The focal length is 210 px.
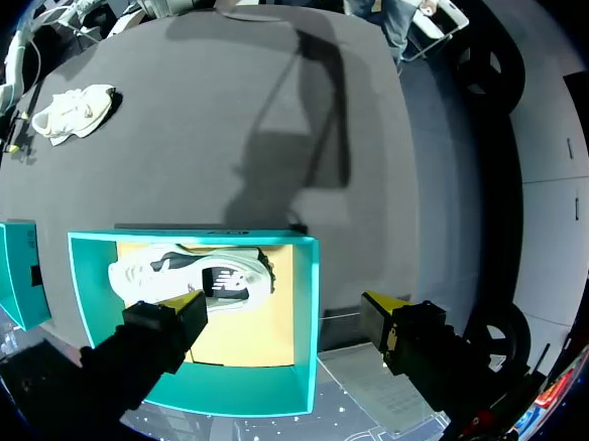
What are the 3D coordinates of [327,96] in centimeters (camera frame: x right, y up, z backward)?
(6.8, 25.8, -38.6)

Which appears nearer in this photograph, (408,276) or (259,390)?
(259,390)

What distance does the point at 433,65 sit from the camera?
135.0 centimetres

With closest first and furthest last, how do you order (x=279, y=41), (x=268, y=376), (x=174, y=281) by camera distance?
(x=174, y=281) → (x=268, y=376) → (x=279, y=41)

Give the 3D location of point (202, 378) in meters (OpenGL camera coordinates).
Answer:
(-0.175, -0.302, -0.296)

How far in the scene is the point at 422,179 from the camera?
1.301 meters

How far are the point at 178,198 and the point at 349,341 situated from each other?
450 millimetres

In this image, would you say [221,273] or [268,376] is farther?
[268,376]

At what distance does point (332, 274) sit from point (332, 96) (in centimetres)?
36.2

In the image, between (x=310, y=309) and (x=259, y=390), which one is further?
(x=259, y=390)

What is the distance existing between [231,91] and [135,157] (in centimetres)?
23.5

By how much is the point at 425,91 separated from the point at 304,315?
1950 mm

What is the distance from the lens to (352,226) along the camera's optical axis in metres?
0.395

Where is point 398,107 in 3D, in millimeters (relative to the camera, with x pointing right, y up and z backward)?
(251, 271, -416)

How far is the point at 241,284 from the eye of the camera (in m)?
0.310

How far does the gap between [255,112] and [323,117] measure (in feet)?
0.434

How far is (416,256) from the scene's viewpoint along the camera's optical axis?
0.421 meters

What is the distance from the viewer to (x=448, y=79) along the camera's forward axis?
1375 millimetres

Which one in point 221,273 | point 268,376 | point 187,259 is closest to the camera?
point 187,259

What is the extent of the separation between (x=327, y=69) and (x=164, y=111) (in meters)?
0.359

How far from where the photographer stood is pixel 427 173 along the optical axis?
1.308 meters

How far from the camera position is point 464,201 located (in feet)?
4.525

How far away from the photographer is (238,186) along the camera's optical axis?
0.361 metres
